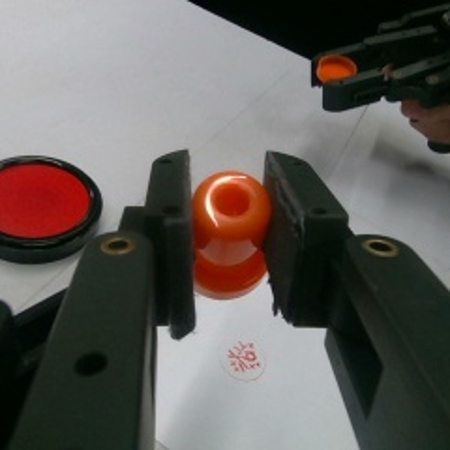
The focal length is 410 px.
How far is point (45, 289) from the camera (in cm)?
19.2
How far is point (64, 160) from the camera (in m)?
0.257
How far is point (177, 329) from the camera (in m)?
0.085
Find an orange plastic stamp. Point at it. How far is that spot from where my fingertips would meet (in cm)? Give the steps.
Where the fingertips would meet: at (216, 207), depth ≈ 10.8 cm
Orange plastic stamp: at (229, 197), depth ≈ 10.0 cm
Forward = object depth − fingertip depth = 10.0 − 10.8 = -0.8 cm
Right of the fingertips ≈ 0.3 cm
Down from the fingertips ≈ -0.2 cm
Distance = √(forward² + right² + down²) = √((-0.8)² + 0.3² + (-0.2)²) = 0.9 cm
